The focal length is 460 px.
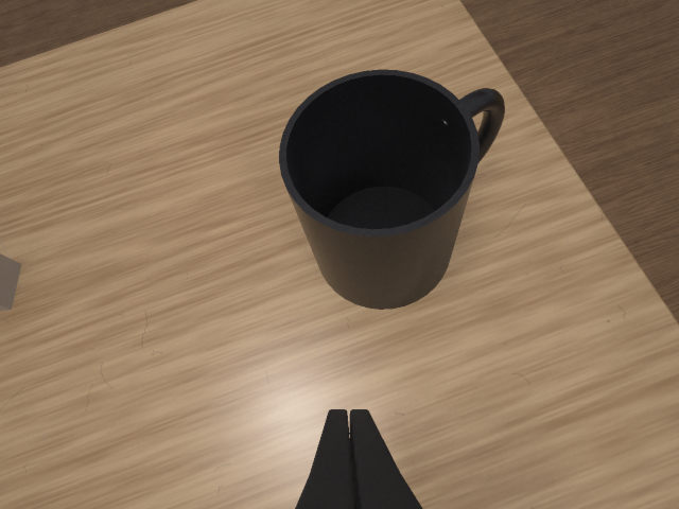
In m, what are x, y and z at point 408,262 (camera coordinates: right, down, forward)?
(0.029, 0.003, 0.194)

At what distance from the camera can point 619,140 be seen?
134.8cm

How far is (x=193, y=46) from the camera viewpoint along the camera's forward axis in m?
0.348

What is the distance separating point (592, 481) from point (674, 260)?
4.064 ft

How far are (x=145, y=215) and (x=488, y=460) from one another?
241 mm

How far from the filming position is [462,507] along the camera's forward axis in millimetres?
213

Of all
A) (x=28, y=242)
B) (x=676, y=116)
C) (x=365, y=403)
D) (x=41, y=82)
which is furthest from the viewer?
(x=676, y=116)

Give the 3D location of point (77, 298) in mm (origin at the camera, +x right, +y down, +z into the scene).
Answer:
(-156, 26, 277)

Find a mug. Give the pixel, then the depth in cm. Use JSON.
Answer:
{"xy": [385, 179], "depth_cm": 27.2}

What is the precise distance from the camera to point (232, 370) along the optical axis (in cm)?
25.0

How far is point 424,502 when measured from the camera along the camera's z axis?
216 mm

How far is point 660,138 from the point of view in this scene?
1.336 metres

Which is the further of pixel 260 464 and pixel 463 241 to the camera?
pixel 463 241

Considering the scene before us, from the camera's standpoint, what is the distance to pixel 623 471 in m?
0.212

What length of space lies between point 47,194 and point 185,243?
10.9 centimetres

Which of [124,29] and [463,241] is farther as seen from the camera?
[124,29]

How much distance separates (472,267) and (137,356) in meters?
0.193

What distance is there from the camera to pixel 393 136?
0.233m
